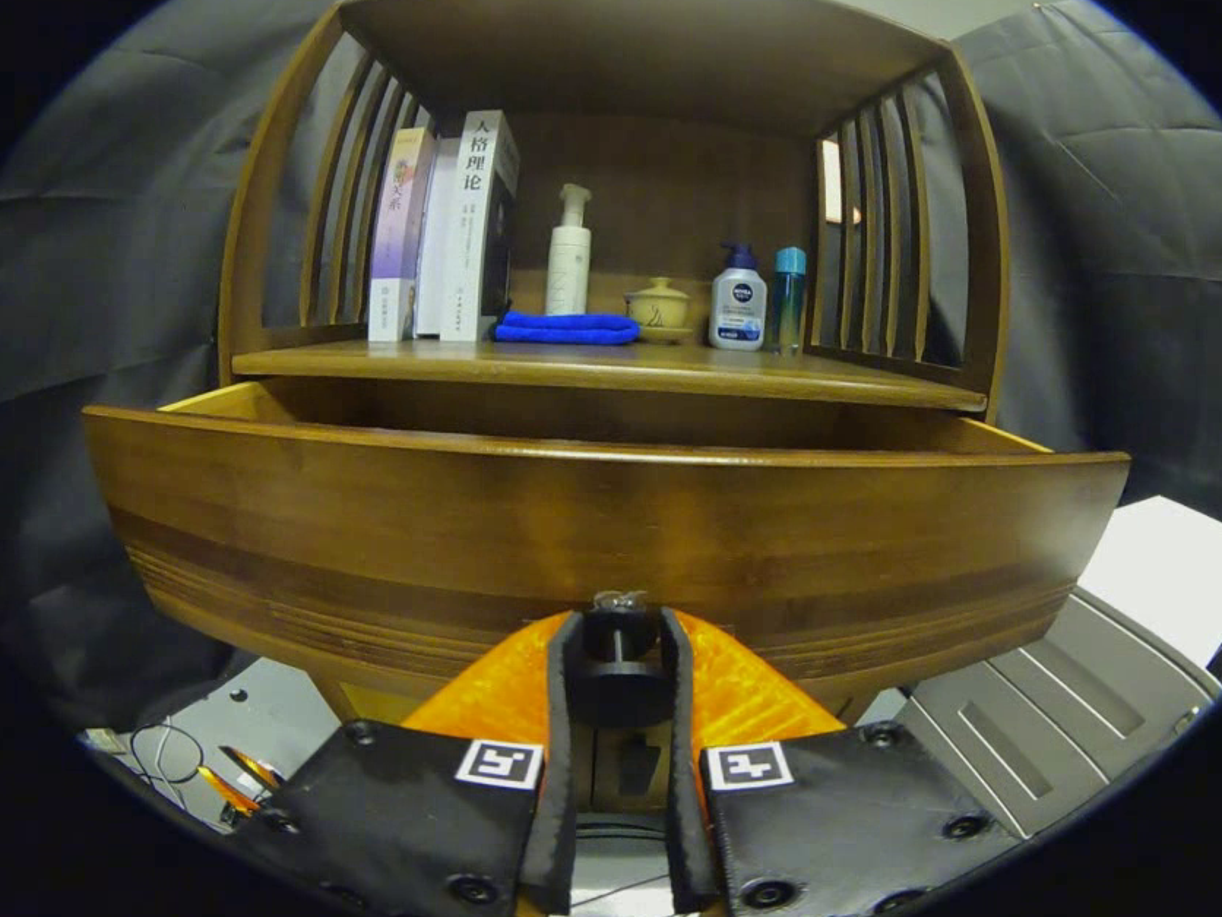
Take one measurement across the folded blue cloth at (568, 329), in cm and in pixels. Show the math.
Actual size ≈ 13.5 cm
Opposite edges: (496, 328), (641, 330)
Size in pixels = √((641 − 496)² + (330 − 328)²) = 145 px
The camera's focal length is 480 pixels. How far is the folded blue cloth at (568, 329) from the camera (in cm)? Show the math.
Depth = focal length × actual size / size in pixels = 480 × 13.5 / 145 = 44.7 cm
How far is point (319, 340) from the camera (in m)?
0.354
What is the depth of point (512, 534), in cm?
14.6
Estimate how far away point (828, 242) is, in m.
0.537
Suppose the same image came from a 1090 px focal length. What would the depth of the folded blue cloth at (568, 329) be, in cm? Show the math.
Depth = focal length × actual size / size in pixels = 1090 × 13.5 / 145 = 101.5 cm
